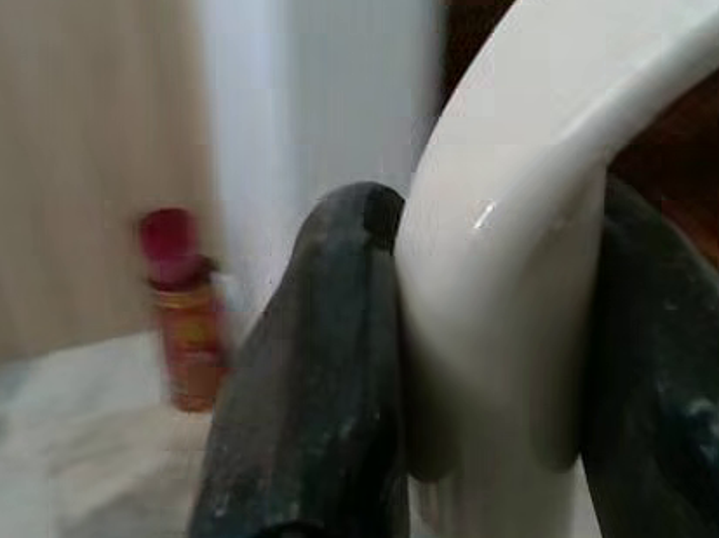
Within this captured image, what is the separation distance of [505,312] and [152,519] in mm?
1022

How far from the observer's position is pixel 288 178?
73.7 cm

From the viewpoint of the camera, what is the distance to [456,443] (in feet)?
0.242

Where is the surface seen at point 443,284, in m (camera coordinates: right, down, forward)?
(0.008, 0.001, 0.063)

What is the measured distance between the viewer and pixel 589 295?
67mm

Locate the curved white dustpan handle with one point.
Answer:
[557,159]

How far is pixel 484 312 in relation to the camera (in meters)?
0.063

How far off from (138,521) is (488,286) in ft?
3.378

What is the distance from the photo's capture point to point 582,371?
0.231 ft

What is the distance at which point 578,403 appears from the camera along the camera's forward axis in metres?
0.072

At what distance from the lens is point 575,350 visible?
0.068 m

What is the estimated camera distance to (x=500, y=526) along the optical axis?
8.3 centimetres

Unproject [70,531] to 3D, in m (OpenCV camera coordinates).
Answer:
(-0.382, 0.346, 0.972)
